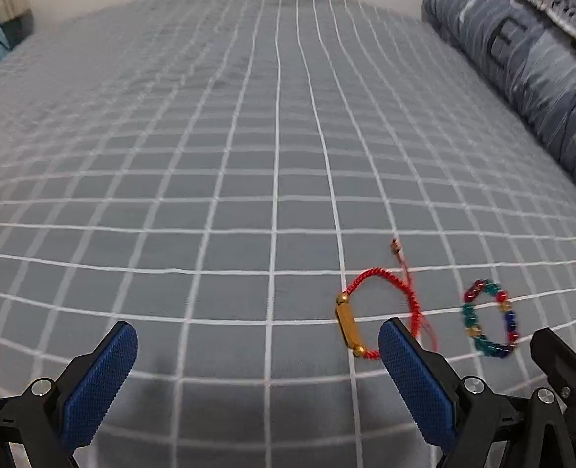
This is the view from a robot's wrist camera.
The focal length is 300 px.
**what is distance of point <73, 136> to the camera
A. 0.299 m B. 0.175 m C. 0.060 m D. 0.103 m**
A

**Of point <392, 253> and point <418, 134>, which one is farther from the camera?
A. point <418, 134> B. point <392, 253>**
A

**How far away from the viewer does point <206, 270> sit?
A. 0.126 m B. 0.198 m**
B

